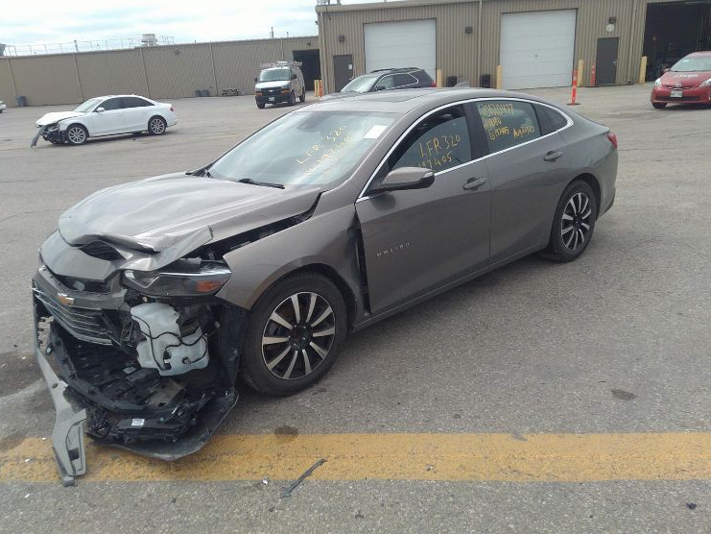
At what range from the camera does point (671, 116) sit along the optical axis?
652 inches

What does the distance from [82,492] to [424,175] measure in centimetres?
254

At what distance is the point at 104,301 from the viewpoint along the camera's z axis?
306 centimetres

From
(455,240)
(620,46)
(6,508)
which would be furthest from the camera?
(620,46)

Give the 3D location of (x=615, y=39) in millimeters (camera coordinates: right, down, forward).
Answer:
(13786, -12029, 31483)

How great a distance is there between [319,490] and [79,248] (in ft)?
6.34

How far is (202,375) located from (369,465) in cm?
102

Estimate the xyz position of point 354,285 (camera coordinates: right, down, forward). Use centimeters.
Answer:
(-1, 12, 367)

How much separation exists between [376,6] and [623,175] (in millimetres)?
25682

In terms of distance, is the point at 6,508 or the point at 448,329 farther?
the point at 448,329

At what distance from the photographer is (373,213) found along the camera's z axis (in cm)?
370

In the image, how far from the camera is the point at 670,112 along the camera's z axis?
57.5 feet

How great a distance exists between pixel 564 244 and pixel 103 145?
16.7m

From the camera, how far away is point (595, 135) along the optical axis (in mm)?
5584

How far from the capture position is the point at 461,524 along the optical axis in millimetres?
2474

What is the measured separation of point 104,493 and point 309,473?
0.97 m

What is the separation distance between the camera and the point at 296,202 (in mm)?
3508

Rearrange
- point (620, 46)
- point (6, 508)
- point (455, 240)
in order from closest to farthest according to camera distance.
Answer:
point (6, 508)
point (455, 240)
point (620, 46)

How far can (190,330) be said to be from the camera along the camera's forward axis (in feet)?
9.89

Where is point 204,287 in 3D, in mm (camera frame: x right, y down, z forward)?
(-749, 103, 2914)

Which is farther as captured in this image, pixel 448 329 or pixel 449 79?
pixel 449 79

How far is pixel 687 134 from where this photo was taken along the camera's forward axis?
42.6 ft

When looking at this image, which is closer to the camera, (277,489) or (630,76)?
(277,489)
